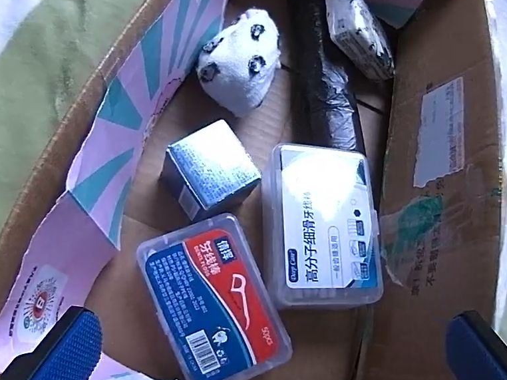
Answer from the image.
the location of the tissue pack at 358,32 relative to the white floss case at 322,225, in camera left/right, up/down, forward/back: 3 cm right, 12 cm up and 3 cm forward
Moving the tissue pack over to the small blue box at 212,165 requires a horizontal shift in the frame to the left.
the on-screen vertical direction for getting the tissue pack to the cardboard box at 442,162 is down
For the small blue box at 212,165 to get to the black roll, it must be dragged across the image to the right.
The direction the cardboard box at 442,162 must move sideways to be horizontally centred in the image is left.
To reach the panda towel at 239,62, the black roll would have to move horizontally in the image, toward the left.
